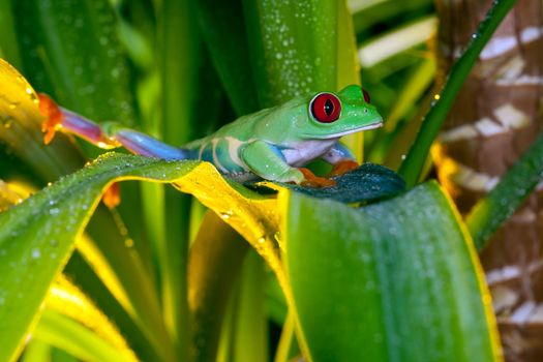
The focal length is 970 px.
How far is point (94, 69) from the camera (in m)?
0.29
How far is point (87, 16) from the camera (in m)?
0.29
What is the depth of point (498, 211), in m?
0.25
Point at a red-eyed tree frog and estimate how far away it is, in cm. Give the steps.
Pixel: (250, 138)
Edge pixels: (46, 138), (381, 125)
Span in pixels = √((381 - 46)² + (138 - 125)²) = 335 px
True span ≈ 8.2 cm
Depth = focal length × true span / span in pixels = 970 × 8.2 / 335 = 23.7 cm
